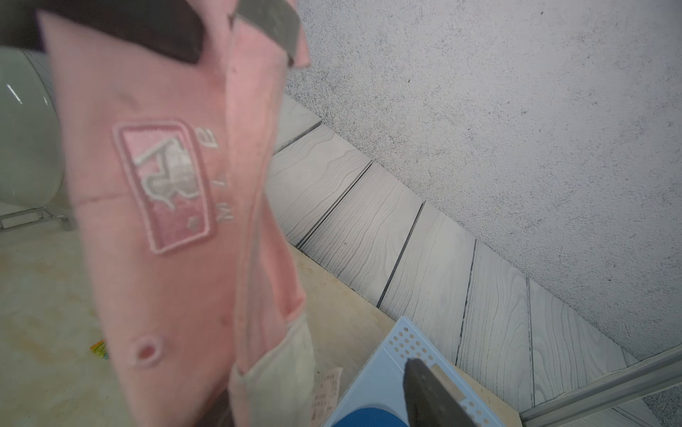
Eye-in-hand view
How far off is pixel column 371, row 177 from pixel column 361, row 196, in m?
~0.040 m
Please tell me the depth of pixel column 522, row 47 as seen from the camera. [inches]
~13.2 in
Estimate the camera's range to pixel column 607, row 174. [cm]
~35.1 cm
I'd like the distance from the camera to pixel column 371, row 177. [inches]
~18.3 in
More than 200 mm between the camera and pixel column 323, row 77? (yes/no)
Yes
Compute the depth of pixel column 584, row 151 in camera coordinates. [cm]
~35.1 cm
